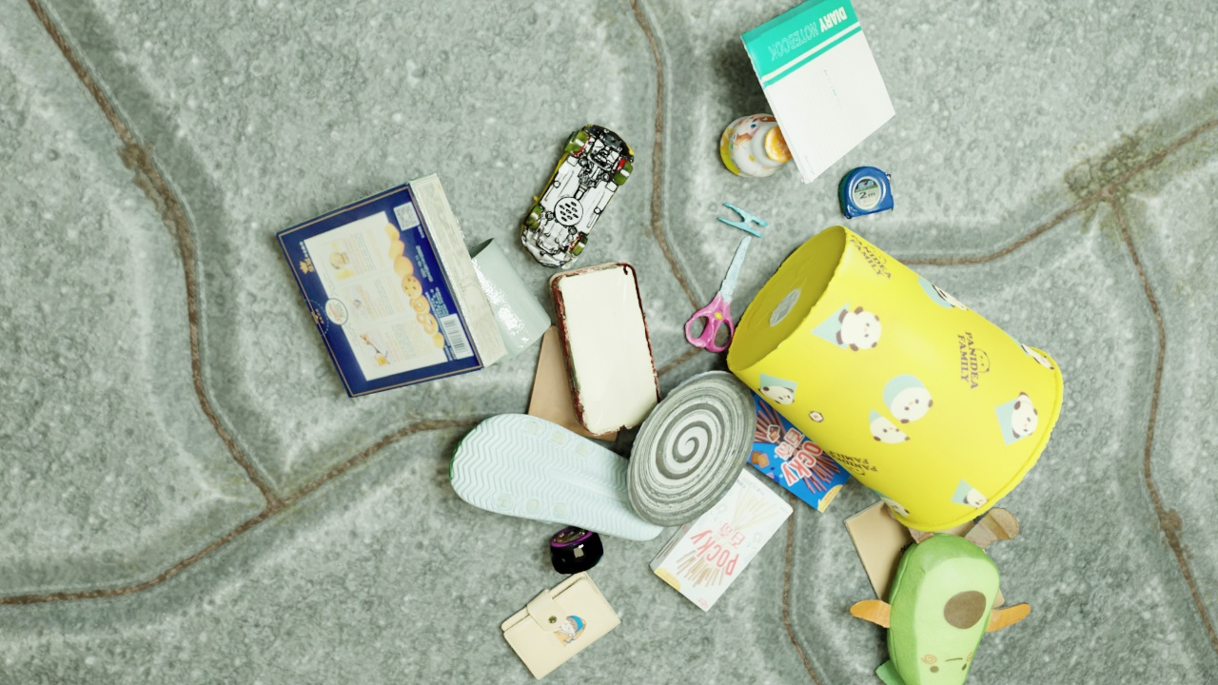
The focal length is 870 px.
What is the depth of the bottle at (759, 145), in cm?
87.9
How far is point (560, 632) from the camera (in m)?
0.974
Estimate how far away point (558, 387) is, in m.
0.930
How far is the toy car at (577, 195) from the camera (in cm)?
88.9
